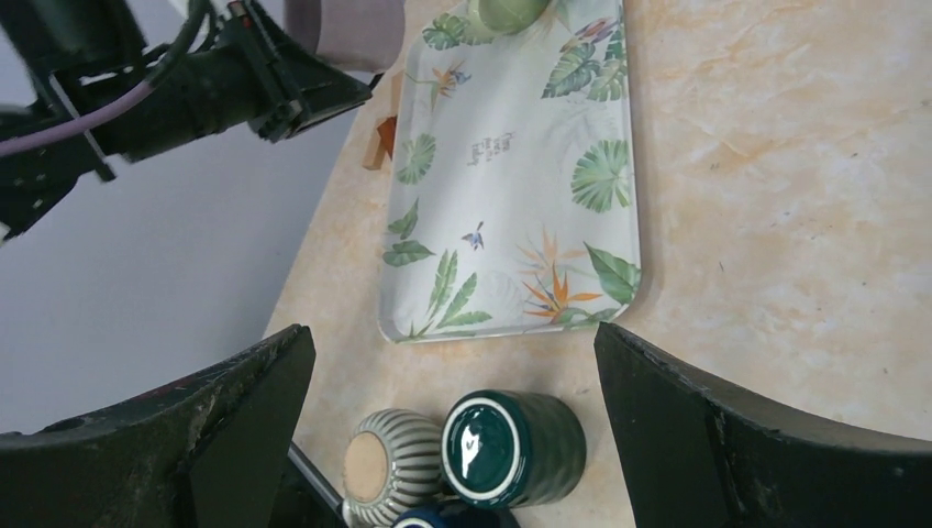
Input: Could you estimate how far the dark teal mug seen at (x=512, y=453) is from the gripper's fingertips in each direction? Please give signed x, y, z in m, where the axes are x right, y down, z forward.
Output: [0.036, 0.106, 0.174]
